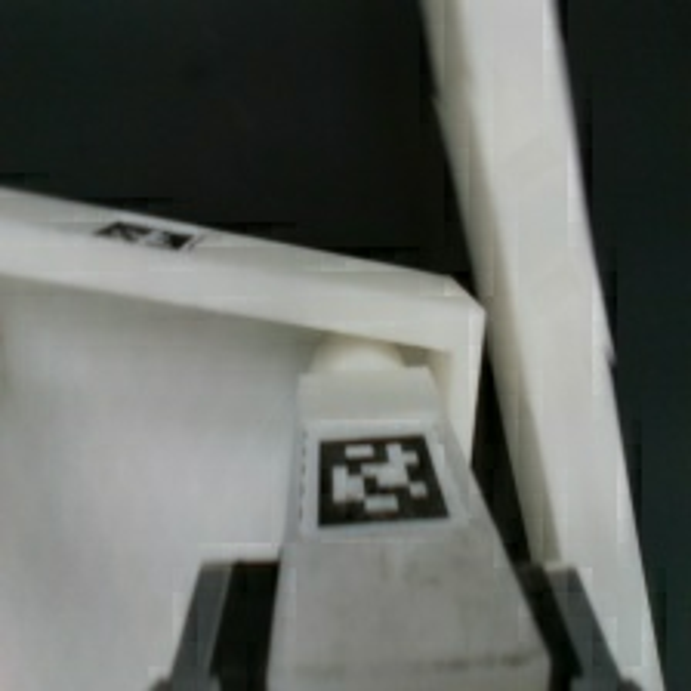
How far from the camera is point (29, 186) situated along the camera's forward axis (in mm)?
135

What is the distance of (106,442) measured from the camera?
0.406ft

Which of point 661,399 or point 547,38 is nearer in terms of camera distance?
point 547,38

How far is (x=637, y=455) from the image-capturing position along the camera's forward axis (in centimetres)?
16.0

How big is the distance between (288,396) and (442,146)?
6.2 centimetres

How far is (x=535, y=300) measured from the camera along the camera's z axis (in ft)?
0.400

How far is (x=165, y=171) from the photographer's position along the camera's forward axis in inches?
5.43

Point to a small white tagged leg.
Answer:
(377, 464)

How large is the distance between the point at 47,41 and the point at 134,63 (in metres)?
0.023

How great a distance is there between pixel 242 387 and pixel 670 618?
5.98 inches

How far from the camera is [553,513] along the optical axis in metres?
0.129

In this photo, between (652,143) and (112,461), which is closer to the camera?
(112,461)

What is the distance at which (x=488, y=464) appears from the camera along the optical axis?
6.17 inches

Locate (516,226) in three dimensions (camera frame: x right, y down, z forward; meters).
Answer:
(0.041, -0.016, 0.120)

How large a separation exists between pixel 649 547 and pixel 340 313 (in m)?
0.127

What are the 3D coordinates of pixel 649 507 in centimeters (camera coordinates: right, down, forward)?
(9.9, 3.1, 16.2)

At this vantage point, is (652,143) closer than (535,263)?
No

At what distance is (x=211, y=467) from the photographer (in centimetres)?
13.9
